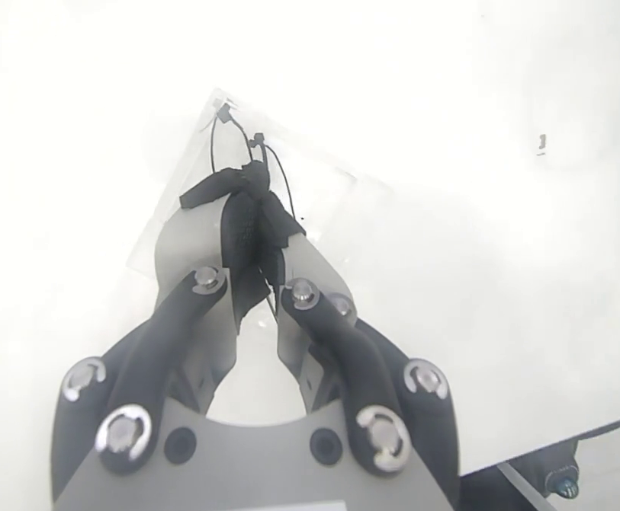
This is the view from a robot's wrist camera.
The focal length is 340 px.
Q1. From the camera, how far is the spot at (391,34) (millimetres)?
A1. ~173 mm

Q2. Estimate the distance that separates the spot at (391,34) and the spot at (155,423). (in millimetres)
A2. ~198 mm

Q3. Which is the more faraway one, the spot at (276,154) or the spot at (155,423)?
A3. the spot at (276,154)

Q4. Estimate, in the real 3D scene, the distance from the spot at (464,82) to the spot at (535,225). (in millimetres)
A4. ~98 mm

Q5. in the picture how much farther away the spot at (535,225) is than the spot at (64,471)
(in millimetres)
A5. ~168 mm

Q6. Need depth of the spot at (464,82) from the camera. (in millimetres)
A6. ~189 mm

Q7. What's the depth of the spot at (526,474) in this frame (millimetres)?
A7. ~755 mm

